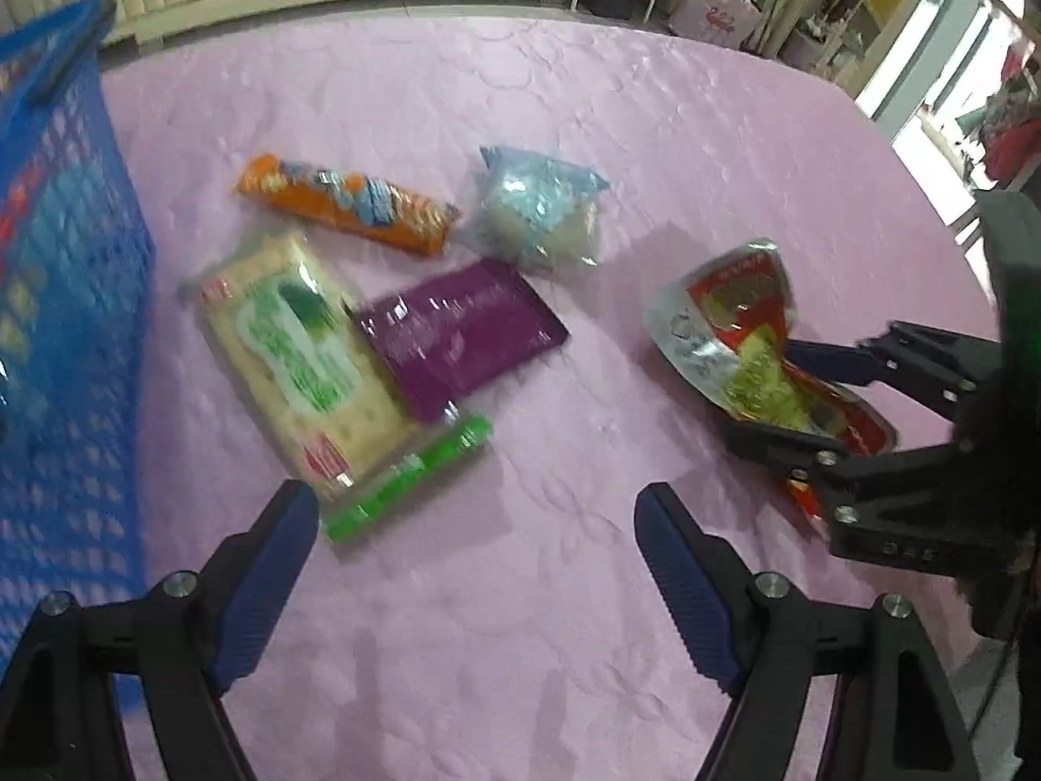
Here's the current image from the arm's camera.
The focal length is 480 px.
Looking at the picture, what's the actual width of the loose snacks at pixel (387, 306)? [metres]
Maybe 0.050 metres.
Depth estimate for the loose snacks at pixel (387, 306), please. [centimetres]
It's about 18.7 centimetres away.
